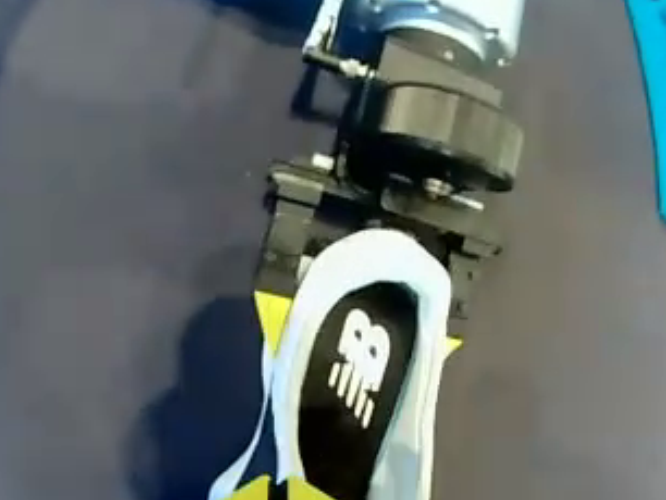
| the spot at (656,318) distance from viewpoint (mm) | 338 |
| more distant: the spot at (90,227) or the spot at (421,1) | spot at (90,227) |
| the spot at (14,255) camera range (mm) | 256 |
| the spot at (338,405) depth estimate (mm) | 242 |
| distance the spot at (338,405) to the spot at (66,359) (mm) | 177 |
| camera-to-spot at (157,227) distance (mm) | 276 |
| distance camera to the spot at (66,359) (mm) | 254 |
